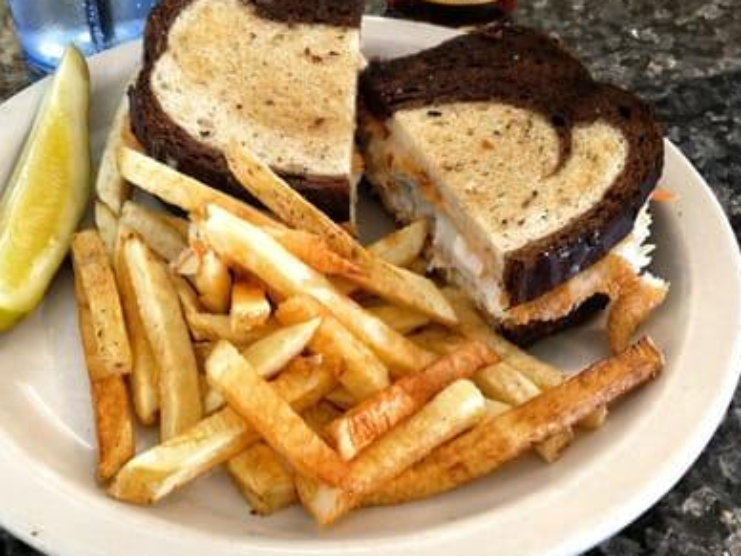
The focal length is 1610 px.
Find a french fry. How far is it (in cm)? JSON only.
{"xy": [524, 425], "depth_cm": 46.7}
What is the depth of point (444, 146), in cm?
57.4
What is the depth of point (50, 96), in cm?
58.9
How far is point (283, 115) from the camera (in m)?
0.58
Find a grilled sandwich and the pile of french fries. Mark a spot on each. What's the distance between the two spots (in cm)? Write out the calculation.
Grilled sandwich: pixel (520, 176), depth ≈ 55.9 cm
Pile of french fries: pixel (296, 350), depth ≈ 47.8 cm
Difference across the image ≈ 9.4 cm
Depth difference = 55.9 - 47.8 = 8.1 cm
Straight-line distance = √(difference across the image² + depth difference²) = √(9.4² + 8.1²) = 12.4 cm
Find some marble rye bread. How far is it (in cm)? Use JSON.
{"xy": [549, 98], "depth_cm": 59.0}
